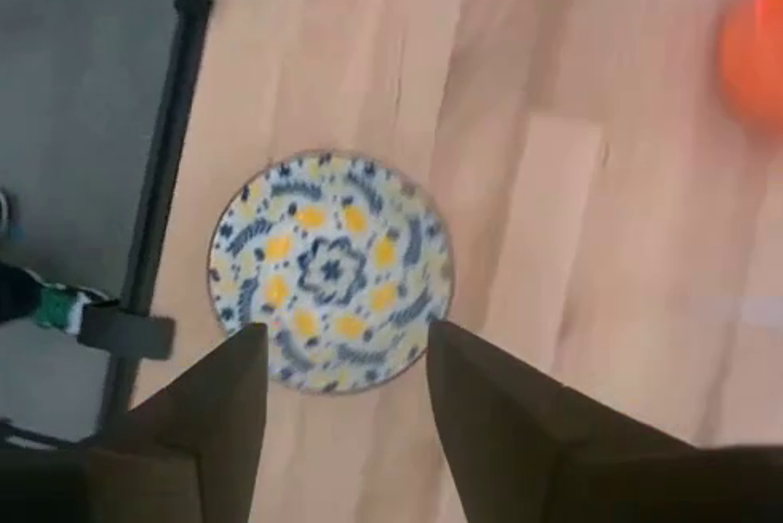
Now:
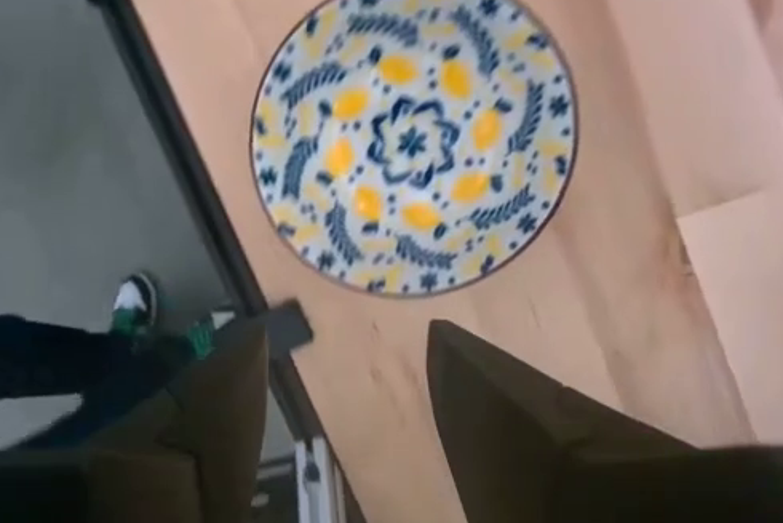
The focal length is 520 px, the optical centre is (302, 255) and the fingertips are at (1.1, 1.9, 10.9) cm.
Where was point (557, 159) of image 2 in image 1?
[413, 346]
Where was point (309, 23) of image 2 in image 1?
[323, 158]
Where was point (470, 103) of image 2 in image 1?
[384, 272]
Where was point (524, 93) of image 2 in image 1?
[419, 293]
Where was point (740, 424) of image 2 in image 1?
out of view
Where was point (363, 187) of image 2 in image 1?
[280, 278]
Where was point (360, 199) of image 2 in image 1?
[273, 284]
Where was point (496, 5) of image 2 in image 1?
[436, 233]
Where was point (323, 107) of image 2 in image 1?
[291, 208]
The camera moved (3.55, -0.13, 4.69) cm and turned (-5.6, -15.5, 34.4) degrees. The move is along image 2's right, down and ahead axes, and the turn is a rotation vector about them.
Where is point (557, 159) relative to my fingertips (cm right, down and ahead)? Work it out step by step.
Same point in image 1: (413, 346)
Lens distortion: small
Without the rotation = (413, 346) rotated by (5.6, 15.5, -34.4) degrees = (585, 174)
Parallax in x = 585 − 557 = 28 px
Pixels from centre = 585 − 302 = 283 px
Depth = (focal length × move right − pixels from centre × move ahead) / parallax = (520 × 3.55 − 283 × 4.69) / 28 = (1846 − 1327.27) / 28 = 518.73 / 28 = 18.5 cm
Right of the camera = (x − centre x) × depth / focal length = (557 − 302) × 18.5 / 520 = 9.1 cm
Down from the camera = (y − centre y) × depth / focal length = (159 − 255) × 18.5 / 520 = -3.4 cm
Offset = (right, down, depth) − fingertips = (9.1, -3.4, 18.5) − (1.1, 1.9, 10.9) = (8.0, -5.3, 7.6) cm
Between the fingers? no
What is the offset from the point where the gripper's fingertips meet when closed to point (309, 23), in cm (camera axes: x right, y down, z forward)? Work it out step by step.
Same point in image 1: (323, 158)
Lens distortion: small
Without the rotation = (323, 158) rotated by (5.6, 15.5, -34.4) degrees = (384, 66)
Parallax in x = 384 − 309 = 75 px
Pixels from centre = 384 − 302 = 82 px
Depth = (focal length × move right − pixels from centre × move ahead) / parallax = (520 × 3.55 − 82 × 4.69) / 75 = (1846 − 384.58) / 75 = 1461.42 / 75 = 19.5 cm
Right of the camera = (x − centre x) × depth / focal length = (309 − 302) × 19.5 / 520 = 0.3 cm
Down from the camera = (y − centre y) × depth / focal length = (23 − 255) × 19.5 / 520 = -8.7 cm
Offset = (right, down, depth) − fingertips = (0.3, -8.7, 19.5) − (1.1, 1.9, 10.9) = (-0.8, -10.6, 8.6) cm
Between the fingers? no
